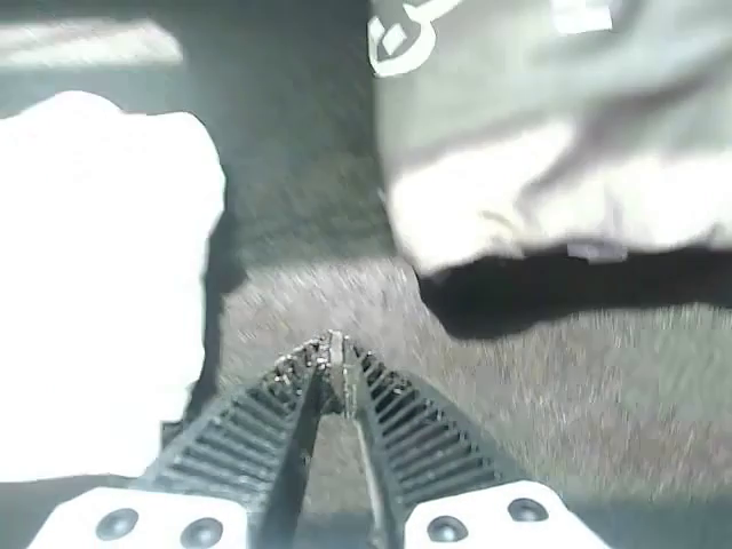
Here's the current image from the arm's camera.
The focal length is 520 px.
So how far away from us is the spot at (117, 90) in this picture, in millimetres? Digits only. 237
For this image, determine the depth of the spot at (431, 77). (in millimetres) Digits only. 193
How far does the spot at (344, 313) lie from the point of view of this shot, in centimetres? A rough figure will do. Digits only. 22
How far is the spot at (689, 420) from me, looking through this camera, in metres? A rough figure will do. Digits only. 0.21
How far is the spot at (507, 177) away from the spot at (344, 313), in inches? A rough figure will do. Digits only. 3
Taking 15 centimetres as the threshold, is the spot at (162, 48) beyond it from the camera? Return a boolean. True
